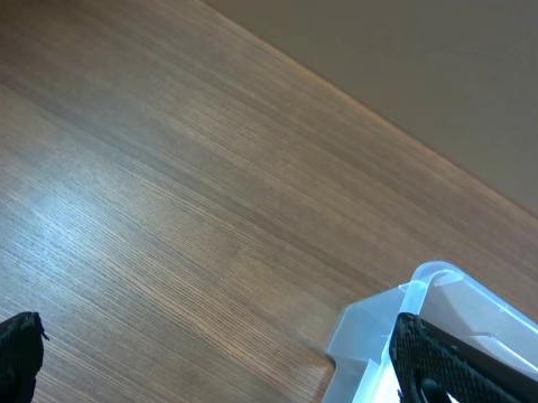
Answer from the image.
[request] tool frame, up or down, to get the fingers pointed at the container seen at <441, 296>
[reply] Down
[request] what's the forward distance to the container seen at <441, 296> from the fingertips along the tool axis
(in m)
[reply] 0.171 m
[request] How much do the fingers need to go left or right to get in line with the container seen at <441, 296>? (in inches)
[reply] Right 7.4 in
